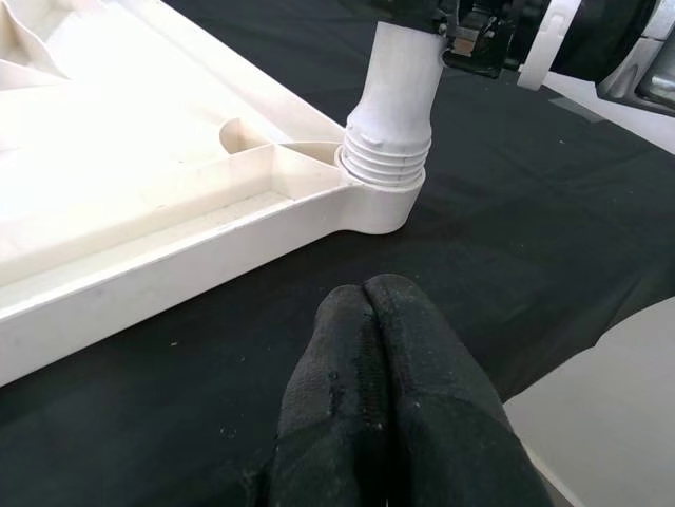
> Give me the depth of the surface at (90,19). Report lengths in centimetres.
40.7 centimetres.
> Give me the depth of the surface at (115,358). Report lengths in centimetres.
19.2 centimetres.
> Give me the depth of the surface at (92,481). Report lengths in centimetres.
16.0 centimetres.
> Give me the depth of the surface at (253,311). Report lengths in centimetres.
22.4 centimetres.
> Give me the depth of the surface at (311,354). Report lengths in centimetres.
7.3 centimetres.
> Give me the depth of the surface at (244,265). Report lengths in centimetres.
22.7 centimetres.
